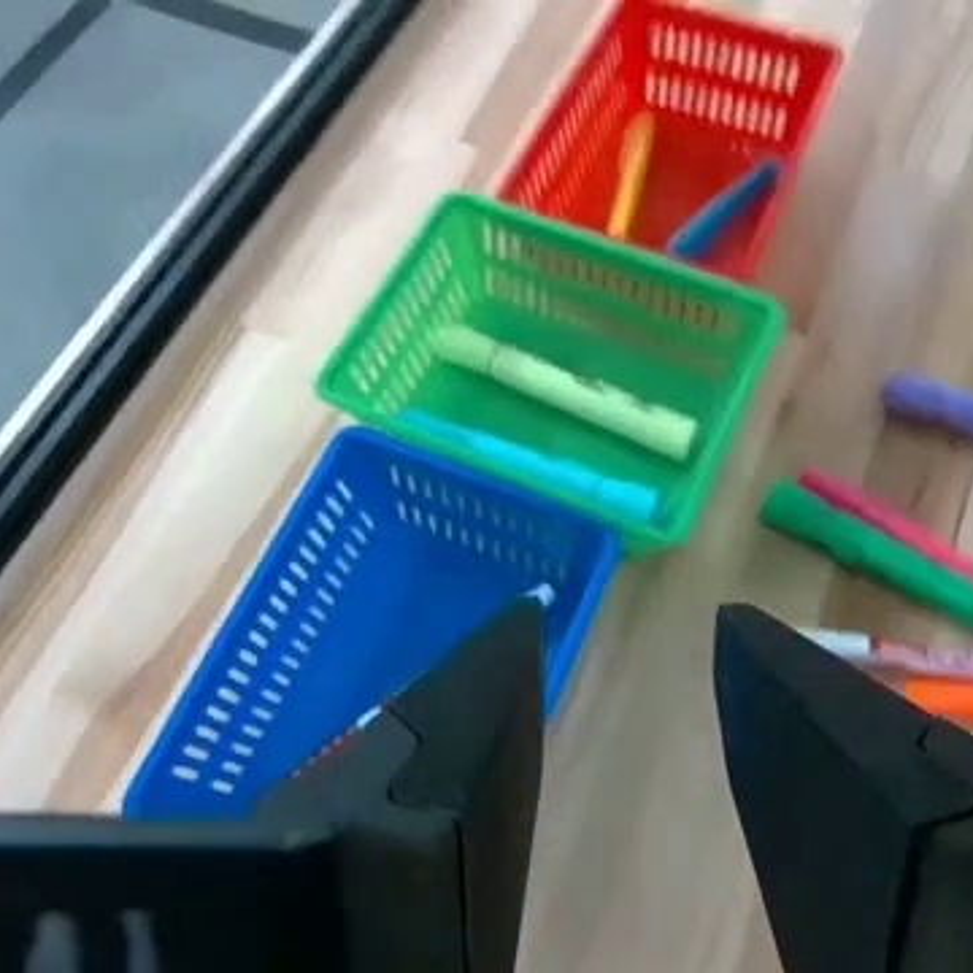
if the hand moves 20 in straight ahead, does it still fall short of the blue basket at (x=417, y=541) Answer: nope
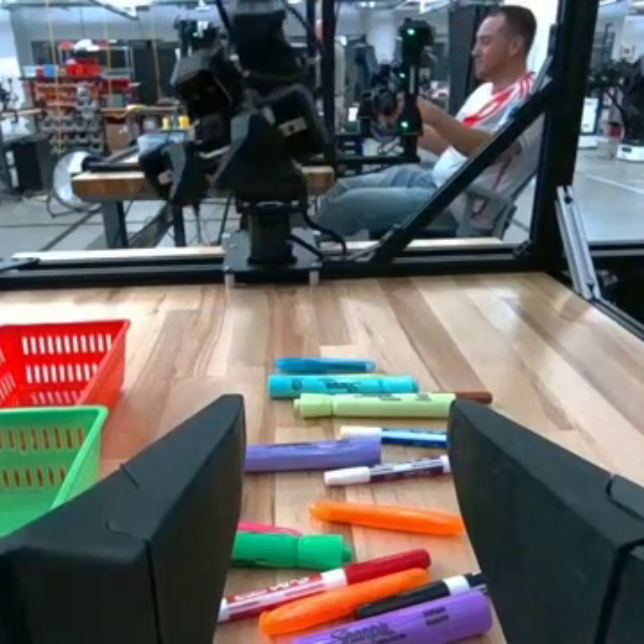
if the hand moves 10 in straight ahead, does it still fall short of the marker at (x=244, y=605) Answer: nope
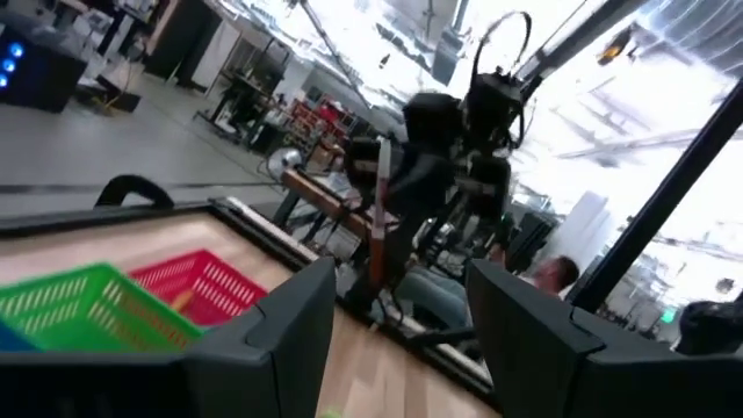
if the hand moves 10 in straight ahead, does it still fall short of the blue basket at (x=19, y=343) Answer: nope
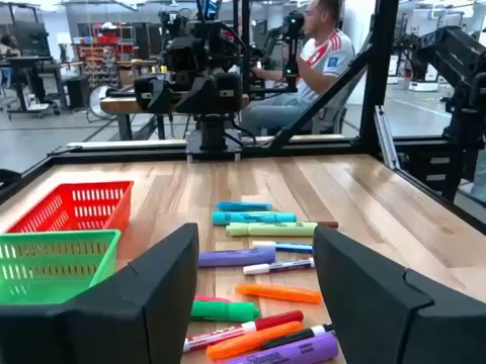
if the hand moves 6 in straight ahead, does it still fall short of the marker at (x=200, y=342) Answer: nope
